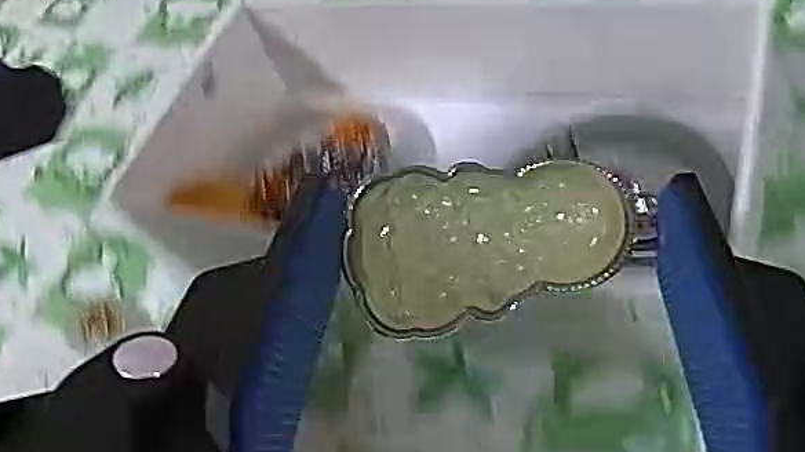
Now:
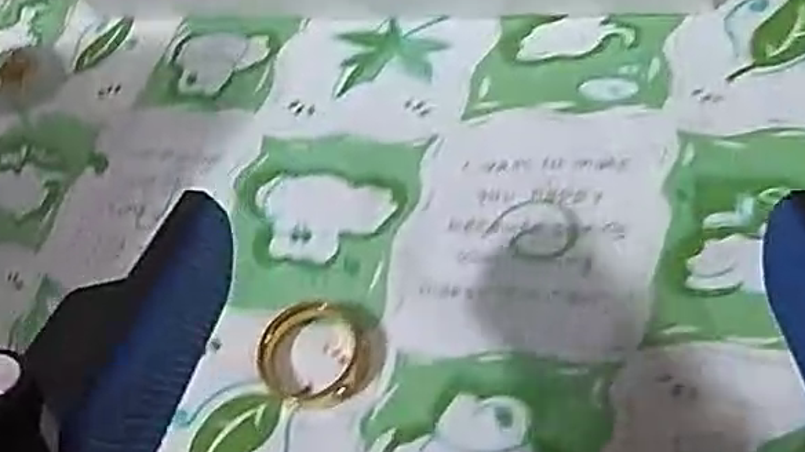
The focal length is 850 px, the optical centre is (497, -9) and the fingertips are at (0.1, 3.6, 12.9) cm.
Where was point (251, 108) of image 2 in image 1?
[330, 411]
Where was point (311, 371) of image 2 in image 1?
out of view
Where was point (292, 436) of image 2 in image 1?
out of view
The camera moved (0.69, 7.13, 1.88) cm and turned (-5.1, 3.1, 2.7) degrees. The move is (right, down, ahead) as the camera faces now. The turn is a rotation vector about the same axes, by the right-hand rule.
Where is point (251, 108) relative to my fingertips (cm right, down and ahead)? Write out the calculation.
Same point in image 1: (330, 411)
Lens distortion: too large to triangulate
Estimated depth ≈ 19.6 cm
Right of the camera ≈ -5.9 cm
Down from the camera ≈ 2.8 cm
Offset = (right, down, depth) - fingertips = (-5.9, 2.8, 19.6) - (0.1, 3.6, 12.9) = (-6.0, -0.8, 6.7) cm
Between the fingers? no
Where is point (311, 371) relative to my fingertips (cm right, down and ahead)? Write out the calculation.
Same point in image 1: out of view, so can't triangulate
Estimated depth ≈ 14.3 cm
Right of the camera ≈ -3.5 cm
Down from the camera ≈ 7.0 cm
Offset = (right, down, depth) - fingertips = (-3.5, 7.0, 14.3) - (0.1, 3.6, 12.9) = (-3.6, 3.4, 1.4) cm
Between the fingers? no
